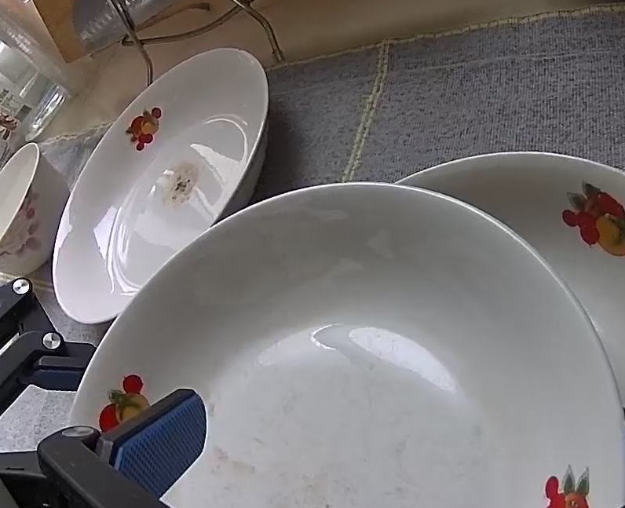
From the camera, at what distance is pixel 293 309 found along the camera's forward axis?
17.5cm

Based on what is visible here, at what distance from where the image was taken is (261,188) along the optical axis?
11.79 inches

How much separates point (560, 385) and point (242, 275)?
9.9 cm

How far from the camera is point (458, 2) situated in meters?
0.284

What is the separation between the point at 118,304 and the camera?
0.303 meters

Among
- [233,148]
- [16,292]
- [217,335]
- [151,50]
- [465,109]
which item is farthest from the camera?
[151,50]

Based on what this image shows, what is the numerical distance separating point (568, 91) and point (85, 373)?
0.686ft

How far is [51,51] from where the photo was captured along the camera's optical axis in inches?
21.86

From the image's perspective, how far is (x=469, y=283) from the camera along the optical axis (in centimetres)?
14.2

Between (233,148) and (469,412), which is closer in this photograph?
(469,412)

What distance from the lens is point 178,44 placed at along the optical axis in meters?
0.474

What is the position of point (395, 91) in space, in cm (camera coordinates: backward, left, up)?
(-27.6, -3.9, 7.9)

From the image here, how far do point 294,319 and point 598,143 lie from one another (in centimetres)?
12.7

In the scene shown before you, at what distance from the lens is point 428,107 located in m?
0.258

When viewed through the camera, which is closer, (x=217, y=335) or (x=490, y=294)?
(x=490, y=294)

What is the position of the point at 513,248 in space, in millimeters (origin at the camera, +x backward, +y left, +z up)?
(-129, -46, 1)

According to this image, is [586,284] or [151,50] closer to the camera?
[586,284]

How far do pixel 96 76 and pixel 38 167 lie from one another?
0.219m

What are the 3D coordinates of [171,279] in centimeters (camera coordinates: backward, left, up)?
(-18.2, 4.5, -0.8)

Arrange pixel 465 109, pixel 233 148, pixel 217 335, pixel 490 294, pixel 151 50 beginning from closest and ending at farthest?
1. pixel 490 294
2. pixel 217 335
3. pixel 465 109
4. pixel 233 148
5. pixel 151 50

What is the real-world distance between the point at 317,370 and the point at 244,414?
27 millimetres

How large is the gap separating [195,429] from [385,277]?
2.65 inches

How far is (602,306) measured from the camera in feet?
0.536
